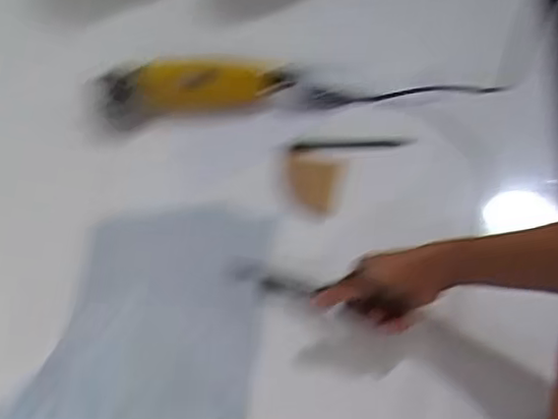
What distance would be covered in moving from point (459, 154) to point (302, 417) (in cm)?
39.5

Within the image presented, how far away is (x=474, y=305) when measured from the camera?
2.355 feet

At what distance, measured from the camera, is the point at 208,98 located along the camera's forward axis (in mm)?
896

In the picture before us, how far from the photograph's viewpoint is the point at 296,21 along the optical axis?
1075 millimetres

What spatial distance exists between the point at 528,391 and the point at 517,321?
7.2 cm

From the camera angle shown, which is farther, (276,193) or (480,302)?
(276,193)

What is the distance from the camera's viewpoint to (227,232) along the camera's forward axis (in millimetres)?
851

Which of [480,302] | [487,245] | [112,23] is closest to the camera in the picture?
[487,245]

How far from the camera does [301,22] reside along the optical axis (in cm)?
108.2

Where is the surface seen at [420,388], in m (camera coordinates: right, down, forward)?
(0.147, 0.187, 0.692)

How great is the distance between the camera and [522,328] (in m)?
0.703

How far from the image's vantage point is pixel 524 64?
77.6 cm

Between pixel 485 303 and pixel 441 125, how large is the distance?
9.96 inches

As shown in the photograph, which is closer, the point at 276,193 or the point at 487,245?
the point at 487,245

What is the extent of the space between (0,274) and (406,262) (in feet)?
1.590

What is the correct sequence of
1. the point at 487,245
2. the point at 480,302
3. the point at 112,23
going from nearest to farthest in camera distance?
the point at 487,245 < the point at 480,302 < the point at 112,23

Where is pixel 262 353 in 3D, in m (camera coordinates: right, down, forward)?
(-0.018, 0.159, 0.741)

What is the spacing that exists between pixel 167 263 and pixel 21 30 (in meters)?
0.497

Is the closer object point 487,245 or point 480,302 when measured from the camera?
point 487,245

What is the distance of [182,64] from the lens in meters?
0.907

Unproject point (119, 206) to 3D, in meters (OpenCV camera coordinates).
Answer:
(-0.198, -0.003, 0.835)

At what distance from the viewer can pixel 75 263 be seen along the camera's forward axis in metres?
0.819
